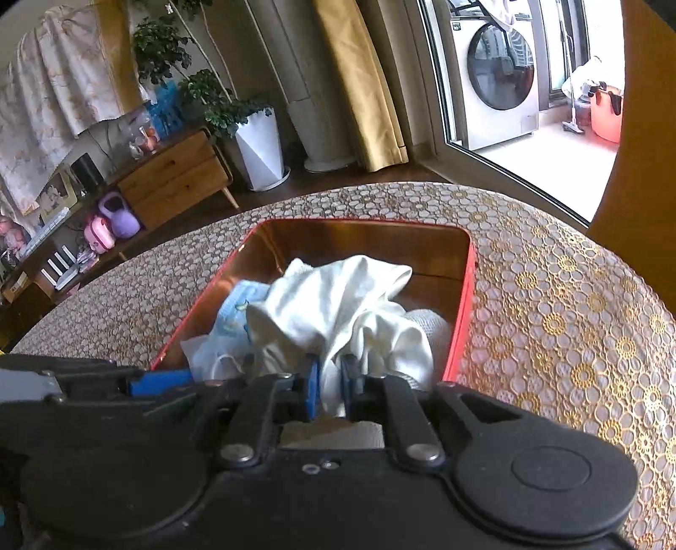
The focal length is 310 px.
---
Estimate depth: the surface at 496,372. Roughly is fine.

187 mm

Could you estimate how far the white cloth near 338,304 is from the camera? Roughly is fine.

147 mm

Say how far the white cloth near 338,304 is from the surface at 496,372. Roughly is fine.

125 mm

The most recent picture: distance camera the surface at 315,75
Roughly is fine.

1159 mm

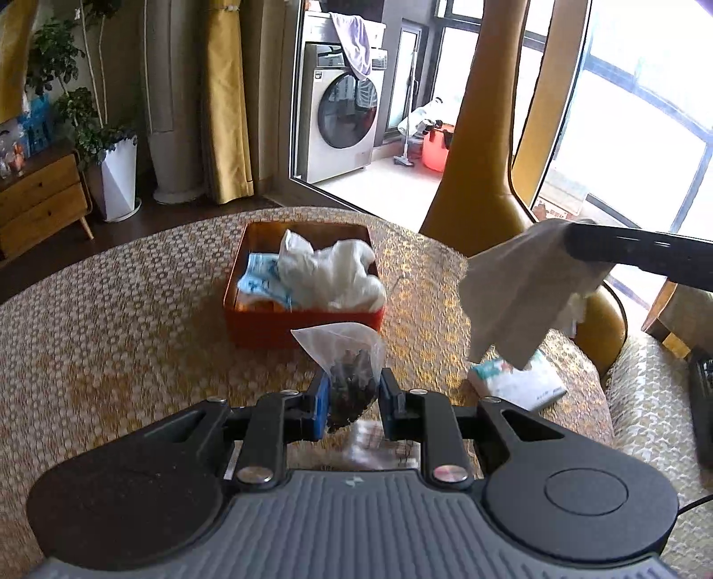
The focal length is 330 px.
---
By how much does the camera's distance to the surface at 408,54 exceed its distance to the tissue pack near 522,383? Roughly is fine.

1567 mm

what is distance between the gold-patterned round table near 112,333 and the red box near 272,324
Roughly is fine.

241 mm

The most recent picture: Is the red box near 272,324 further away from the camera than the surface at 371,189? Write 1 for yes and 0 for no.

0

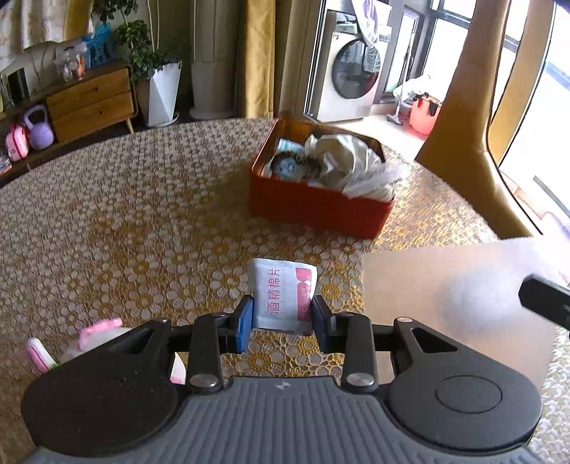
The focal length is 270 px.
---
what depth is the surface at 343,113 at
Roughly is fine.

1789 mm

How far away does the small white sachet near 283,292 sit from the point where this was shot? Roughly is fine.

142 mm

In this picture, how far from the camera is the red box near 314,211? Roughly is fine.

328 mm

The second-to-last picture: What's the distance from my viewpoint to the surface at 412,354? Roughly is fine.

408 mm

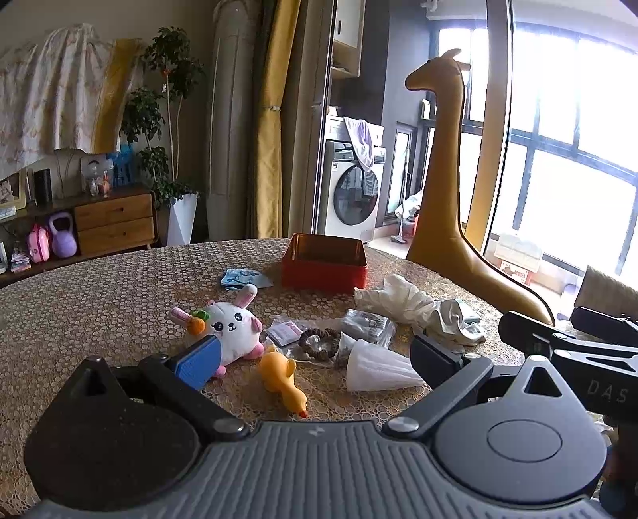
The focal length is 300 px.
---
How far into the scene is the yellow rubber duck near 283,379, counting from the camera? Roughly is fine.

362 mm

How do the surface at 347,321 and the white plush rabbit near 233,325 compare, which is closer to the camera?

The white plush rabbit near 233,325

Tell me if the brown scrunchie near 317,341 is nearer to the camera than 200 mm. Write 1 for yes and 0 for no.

0

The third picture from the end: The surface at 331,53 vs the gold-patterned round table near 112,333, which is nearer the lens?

The gold-patterned round table near 112,333

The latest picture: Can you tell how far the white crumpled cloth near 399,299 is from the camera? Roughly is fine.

559 mm

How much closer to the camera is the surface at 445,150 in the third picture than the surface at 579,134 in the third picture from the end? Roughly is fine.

1090 mm

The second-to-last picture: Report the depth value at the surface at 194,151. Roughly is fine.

449 mm

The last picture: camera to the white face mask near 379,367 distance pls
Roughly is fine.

388 mm

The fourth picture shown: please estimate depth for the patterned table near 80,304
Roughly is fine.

483 mm

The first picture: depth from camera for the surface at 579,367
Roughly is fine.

164 mm

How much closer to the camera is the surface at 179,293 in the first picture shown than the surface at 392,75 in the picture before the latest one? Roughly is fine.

1581 mm

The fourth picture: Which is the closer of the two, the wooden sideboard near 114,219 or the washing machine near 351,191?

The wooden sideboard

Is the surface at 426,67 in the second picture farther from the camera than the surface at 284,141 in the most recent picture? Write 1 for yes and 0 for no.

1

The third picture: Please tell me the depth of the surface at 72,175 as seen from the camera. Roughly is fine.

382 mm

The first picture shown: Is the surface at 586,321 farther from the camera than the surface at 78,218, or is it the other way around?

The surface at 78,218

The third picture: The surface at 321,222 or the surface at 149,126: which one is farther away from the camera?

The surface at 149,126

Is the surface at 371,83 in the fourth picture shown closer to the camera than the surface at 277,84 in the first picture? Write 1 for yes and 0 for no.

0

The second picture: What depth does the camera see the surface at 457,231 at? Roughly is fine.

825 mm

